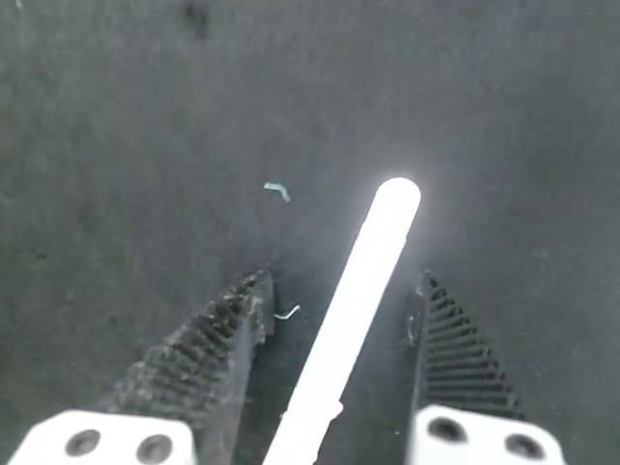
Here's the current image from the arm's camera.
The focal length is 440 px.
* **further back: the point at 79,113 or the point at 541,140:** the point at 541,140
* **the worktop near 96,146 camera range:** 115 millimetres
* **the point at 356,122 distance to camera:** 126 millimetres
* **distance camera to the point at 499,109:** 133 millimetres
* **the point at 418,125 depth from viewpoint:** 129 millimetres
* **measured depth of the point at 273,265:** 125 millimetres
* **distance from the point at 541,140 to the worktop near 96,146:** 129 millimetres
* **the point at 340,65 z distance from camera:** 124 millimetres
